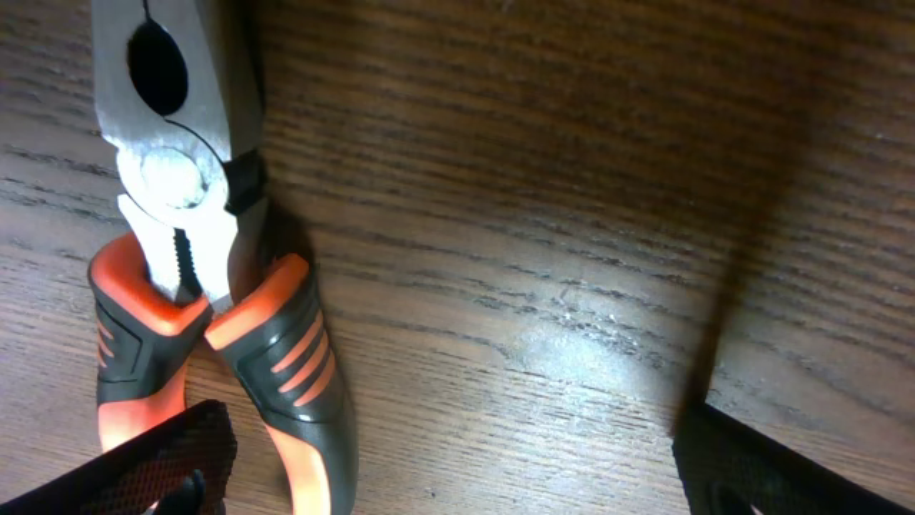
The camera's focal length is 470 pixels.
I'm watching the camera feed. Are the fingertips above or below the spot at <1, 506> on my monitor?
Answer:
above
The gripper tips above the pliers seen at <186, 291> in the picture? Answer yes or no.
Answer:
no
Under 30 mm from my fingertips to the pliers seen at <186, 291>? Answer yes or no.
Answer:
no
